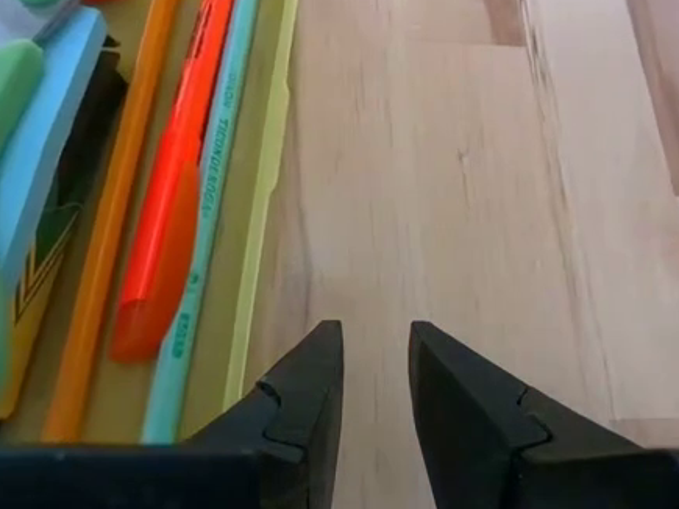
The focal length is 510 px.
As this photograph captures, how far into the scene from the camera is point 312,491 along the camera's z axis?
5.8 centimetres

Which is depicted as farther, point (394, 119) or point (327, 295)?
point (394, 119)

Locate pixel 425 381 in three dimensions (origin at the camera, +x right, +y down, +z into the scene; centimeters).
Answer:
(1.5, 2.3, 8.9)

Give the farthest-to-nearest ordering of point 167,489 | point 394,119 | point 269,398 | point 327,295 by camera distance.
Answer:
point 394,119
point 327,295
point 269,398
point 167,489

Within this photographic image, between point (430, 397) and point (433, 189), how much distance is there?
8.3 centimetres

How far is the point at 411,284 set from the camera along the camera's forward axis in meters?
0.14

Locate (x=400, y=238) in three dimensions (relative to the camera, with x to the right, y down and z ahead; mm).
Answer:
(18, -5, 149)

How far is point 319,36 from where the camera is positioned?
169 mm

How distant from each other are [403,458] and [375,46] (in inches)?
5.08

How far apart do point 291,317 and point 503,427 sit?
3.23 inches

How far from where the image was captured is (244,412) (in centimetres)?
6.6

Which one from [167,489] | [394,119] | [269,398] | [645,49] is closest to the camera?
[167,489]

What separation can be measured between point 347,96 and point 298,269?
6.0 cm

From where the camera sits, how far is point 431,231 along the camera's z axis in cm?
15.1

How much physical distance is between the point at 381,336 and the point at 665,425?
84 mm

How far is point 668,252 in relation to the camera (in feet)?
0.52

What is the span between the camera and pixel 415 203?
0.15 m

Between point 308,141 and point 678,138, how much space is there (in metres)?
0.13

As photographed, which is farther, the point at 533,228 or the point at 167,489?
the point at 533,228

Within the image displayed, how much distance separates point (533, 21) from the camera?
7.16 inches

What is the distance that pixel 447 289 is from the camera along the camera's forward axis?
146mm

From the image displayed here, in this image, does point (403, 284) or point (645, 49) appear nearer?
point (403, 284)

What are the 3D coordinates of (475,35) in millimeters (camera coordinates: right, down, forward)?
(47, -77, 177)
